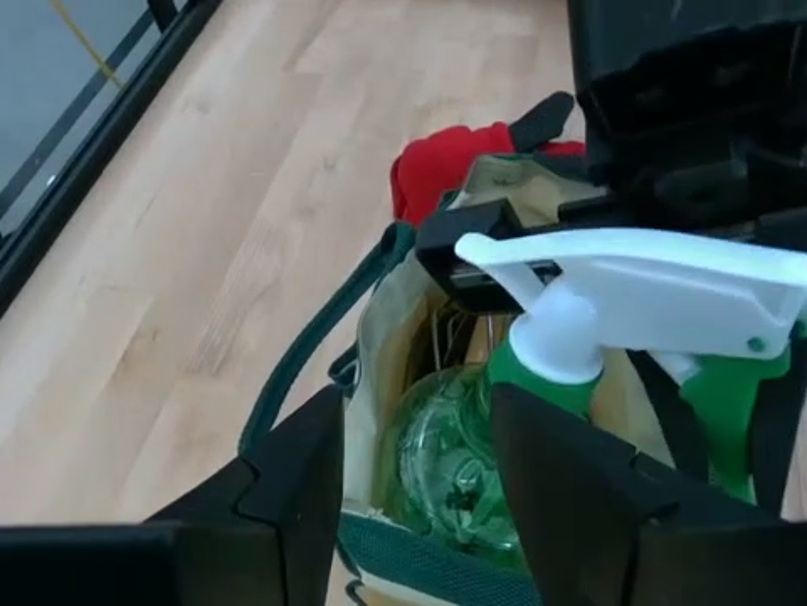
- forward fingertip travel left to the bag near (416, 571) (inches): 1.8
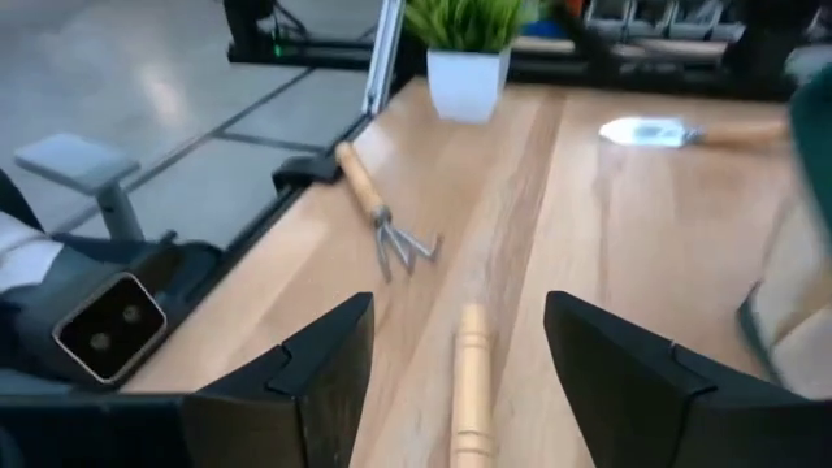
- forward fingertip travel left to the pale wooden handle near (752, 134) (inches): 10.5
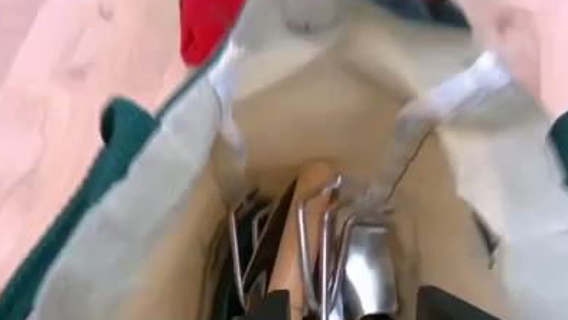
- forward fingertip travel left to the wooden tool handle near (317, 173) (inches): 2.5
